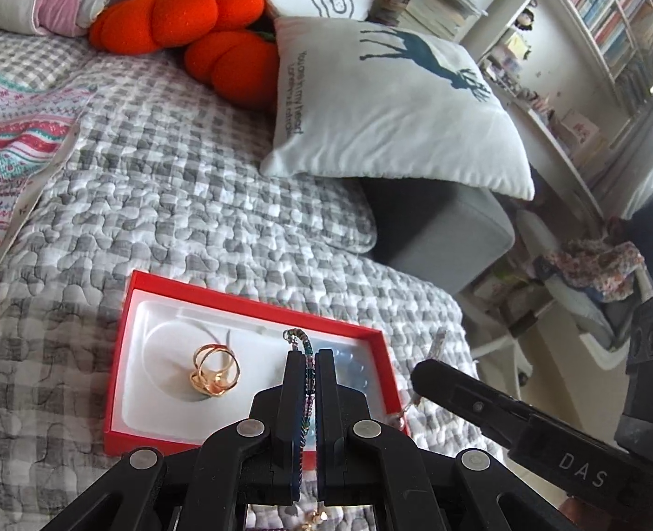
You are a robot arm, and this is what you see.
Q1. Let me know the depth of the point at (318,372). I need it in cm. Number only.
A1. 10.6

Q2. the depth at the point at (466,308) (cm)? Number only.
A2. 122.0

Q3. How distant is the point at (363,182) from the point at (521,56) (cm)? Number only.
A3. 92.9

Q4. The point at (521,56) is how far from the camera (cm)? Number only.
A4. 90.8

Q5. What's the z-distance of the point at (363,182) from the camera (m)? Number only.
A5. 0.584

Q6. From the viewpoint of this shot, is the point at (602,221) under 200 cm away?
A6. Yes.

